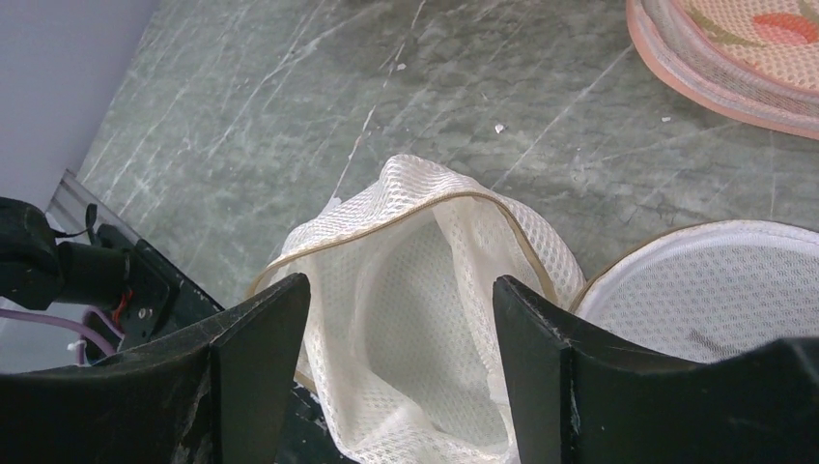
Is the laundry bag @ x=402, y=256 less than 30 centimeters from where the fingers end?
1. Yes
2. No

1

